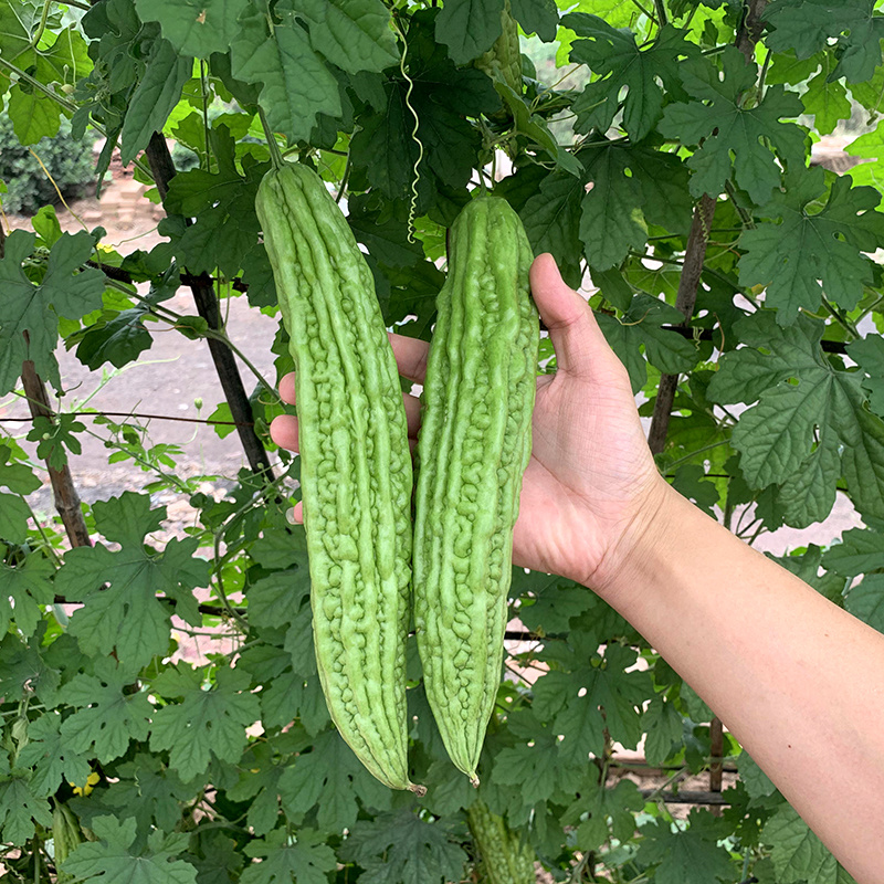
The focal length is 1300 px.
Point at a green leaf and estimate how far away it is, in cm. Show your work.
Position in the image: (130, 582)
Opposite edges: (122, 658), (141, 496)
Size in pixels = √((141 - 122)² + (658 - 496)²) = 163 px
Actual size ≈ 10.6 cm
Depth = focal length · actual size / size in pixels = 1300 · 10.6 / 163 = 84.5 cm
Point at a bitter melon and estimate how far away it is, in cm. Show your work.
Position in the image: (345, 464)
Opposite edges: (301, 164), (393, 787)
Size in pixels = √((393 - 301)² + (787 - 164)²) = 630 px
Actual size ≈ 31.9 cm
Depth = focal length · actual size / size in pixels = 1300 · 31.9 / 630 = 65.8 cm
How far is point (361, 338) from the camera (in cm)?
66.3
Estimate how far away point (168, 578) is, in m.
0.841
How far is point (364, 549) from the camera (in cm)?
65.4
